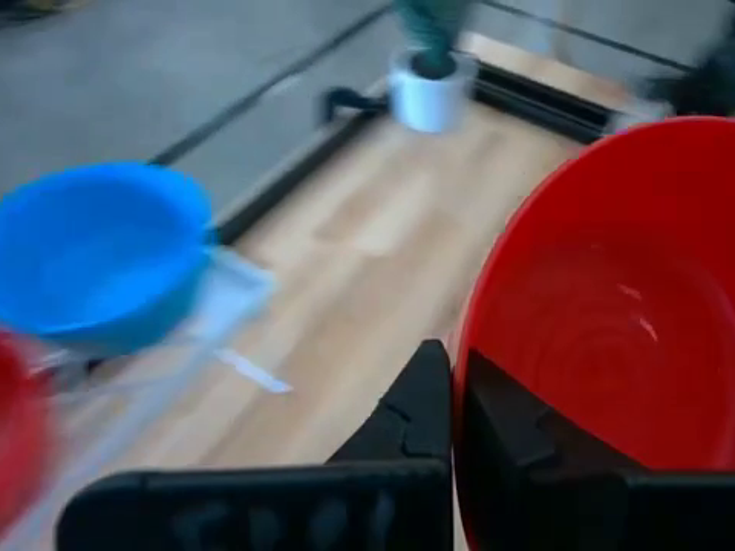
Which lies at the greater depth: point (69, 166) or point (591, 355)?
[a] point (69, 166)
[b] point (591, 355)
a
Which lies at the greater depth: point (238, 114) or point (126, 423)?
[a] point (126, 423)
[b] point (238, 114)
b
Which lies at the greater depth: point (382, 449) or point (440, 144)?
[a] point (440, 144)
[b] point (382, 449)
a
